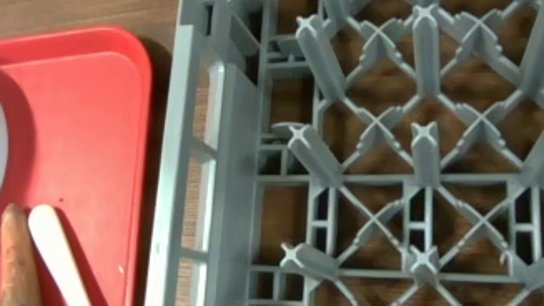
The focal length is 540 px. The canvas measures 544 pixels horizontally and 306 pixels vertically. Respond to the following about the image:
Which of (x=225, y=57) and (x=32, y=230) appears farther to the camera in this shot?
(x=32, y=230)

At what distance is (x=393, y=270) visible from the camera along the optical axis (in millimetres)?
280

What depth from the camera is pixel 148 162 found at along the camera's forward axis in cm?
35.2

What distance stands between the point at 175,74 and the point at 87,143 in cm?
15.2

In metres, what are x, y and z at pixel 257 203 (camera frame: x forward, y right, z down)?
(0.312, -0.009, 0.030)

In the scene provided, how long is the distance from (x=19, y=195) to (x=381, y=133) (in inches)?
10.14

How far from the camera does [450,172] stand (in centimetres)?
29.1

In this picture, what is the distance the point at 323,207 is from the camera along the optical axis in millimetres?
306

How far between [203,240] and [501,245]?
0.488 feet

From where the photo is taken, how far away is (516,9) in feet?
0.992

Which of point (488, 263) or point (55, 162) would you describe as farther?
point (55, 162)

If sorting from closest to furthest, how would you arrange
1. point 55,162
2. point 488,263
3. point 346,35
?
point 488,263
point 346,35
point 55,162

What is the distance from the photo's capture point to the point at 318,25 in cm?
25.0

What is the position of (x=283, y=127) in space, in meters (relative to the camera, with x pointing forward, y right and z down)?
(0.307, 0.007, -0.014)

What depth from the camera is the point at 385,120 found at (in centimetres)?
29.2

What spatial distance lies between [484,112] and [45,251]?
28.0 centimetres

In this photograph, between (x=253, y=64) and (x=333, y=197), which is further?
(x=253, y=64)

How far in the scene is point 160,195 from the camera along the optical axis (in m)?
0.235

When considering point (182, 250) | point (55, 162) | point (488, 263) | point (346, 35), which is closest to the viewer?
point (182, 250)

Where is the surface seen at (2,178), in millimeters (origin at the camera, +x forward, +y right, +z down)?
(383, -191, 19)

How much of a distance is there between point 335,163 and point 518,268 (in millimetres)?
104

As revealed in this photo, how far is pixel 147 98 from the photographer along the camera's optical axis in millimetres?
357

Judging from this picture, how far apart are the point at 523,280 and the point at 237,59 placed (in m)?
0.194
